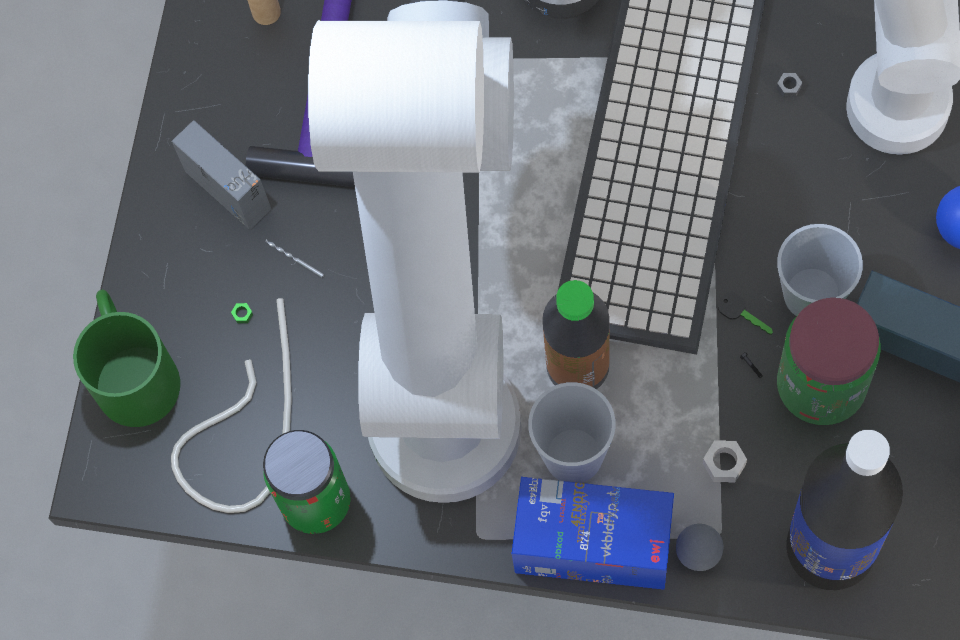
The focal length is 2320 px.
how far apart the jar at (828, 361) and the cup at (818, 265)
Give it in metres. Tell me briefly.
approx 0.17 metres
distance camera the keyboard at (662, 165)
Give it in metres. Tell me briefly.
I'd say 2.06 metres.
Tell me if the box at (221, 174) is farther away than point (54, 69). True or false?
False.
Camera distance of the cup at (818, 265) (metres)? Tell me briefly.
I'd say 2.03 metres.
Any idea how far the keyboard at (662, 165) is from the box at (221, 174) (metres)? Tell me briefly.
The distance is about 0.39 metres.
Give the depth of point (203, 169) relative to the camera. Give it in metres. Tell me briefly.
Approximately 2.03 metres.
